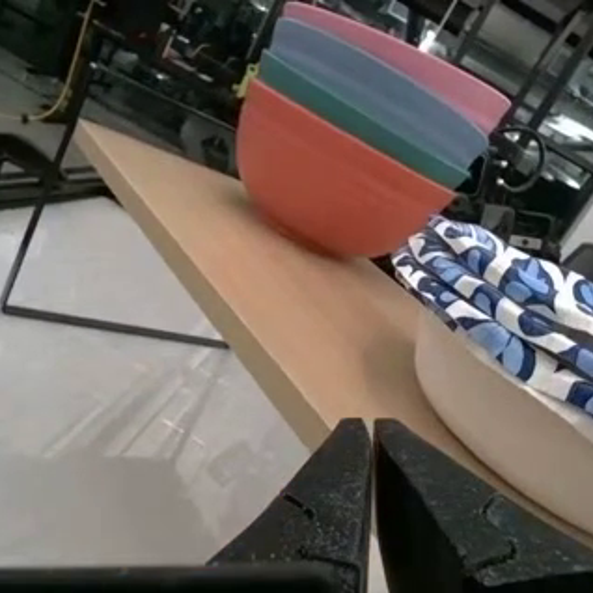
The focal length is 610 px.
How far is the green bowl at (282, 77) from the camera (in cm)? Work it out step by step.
Real size ≈ 12.9 cm
Edges: (262, 65), (459, 183)
Size in the image = √((459 − 262)² + (183 − 65)²) = 230 px
Depth = focal length × real size ÷ size in the image = 610 × 12.9 ÷ 230 = 34.2 cm
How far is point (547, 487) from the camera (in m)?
0.190
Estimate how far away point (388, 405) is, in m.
0.204
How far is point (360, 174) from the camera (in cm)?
32.4
